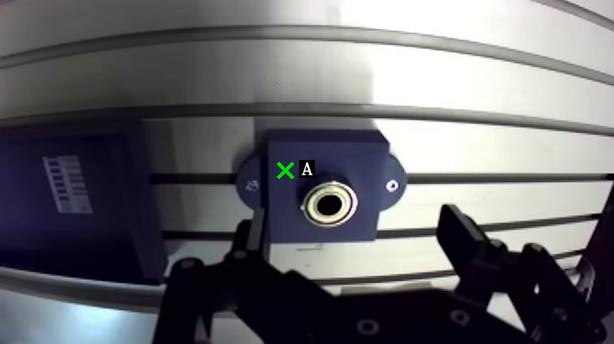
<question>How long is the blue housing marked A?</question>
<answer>11.9 centimetres</answer>
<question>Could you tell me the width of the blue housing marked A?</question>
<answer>7.8 centimetres</answer>
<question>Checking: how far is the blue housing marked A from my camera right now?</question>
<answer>21.6 centimetres</answer>
